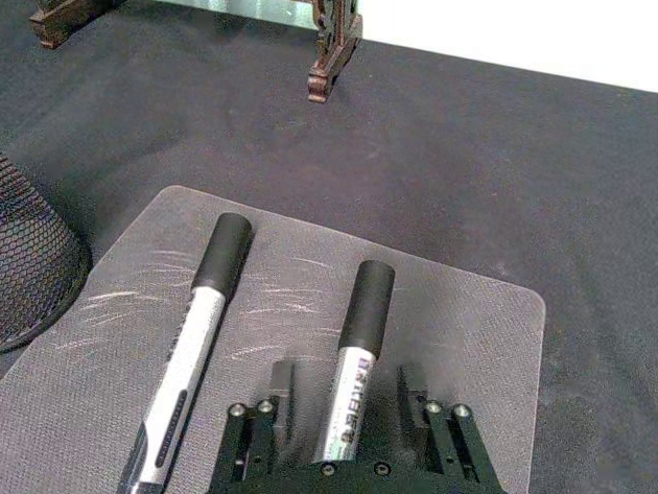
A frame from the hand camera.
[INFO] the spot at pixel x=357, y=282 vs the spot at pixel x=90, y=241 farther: The spot at pixel x=90, y=241.
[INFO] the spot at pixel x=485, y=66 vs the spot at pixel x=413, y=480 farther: The spot at pixel x=485, y=66.
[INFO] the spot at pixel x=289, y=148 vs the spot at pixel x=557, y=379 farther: The spot at pixel x=289, y=148.
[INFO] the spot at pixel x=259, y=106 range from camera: 30.5 cm.
